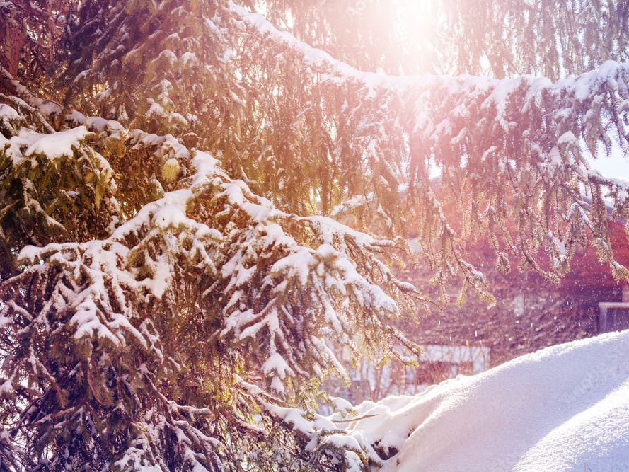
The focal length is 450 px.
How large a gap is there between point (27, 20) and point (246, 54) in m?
1.77

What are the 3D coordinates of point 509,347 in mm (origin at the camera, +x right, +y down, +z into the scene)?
(3966, 2265, 9267)

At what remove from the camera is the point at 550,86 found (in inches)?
119

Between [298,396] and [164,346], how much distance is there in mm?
882

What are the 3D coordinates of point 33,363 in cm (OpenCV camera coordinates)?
(-145, 66, 235)

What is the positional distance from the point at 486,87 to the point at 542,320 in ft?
25.9

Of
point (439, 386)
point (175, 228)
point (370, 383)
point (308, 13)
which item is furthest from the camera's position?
point (370, 383)

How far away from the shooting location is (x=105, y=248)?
2.61 meters

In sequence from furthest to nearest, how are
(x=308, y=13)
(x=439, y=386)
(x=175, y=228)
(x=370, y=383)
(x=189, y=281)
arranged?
(x=370, y=383) > (x=308, y=13) > (x=439, y=386) > (x=189, y=281) > (x=175, y=228)

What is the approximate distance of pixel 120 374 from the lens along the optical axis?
276 cm

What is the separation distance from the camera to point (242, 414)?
3.87 metres

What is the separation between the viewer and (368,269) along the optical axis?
114 inches

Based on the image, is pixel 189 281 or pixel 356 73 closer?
pixel 189 281

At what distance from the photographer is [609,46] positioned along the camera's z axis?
20.6 feet

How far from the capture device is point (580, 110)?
2906 mm

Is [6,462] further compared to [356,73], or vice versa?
[356,73]

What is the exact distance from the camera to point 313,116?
12.0 feet

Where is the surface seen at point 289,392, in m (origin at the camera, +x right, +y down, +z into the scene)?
(-0.14, 0.89, 2.57)

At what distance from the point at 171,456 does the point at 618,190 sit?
131 inches

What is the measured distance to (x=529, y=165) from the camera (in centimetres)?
303

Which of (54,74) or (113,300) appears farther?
(54,74)

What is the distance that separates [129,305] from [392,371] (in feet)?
26.4

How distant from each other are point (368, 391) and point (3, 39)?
9.57m
